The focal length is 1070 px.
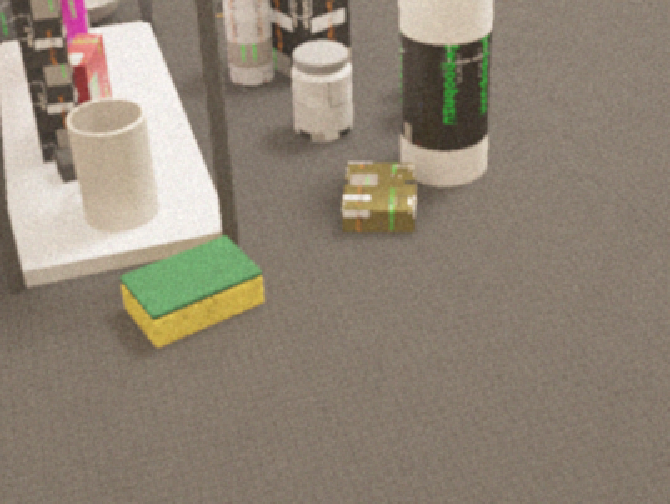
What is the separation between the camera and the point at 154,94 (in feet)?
3.997

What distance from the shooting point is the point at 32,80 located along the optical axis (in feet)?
3.432

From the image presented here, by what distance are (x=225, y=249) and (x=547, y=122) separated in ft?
1.386

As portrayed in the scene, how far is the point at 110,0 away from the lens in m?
1.405

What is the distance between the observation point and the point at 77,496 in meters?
0.764

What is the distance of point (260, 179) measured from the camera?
109.2 centimetres

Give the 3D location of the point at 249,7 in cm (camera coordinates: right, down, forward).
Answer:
(-9.7, -27.7, 119.6)

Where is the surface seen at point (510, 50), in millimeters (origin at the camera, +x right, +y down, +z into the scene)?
(218, -249, 1313)

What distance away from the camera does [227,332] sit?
2.951 feet

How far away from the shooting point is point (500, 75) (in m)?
1.259

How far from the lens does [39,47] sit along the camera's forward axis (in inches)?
40.45

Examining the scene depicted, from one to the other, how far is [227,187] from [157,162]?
0.546ft
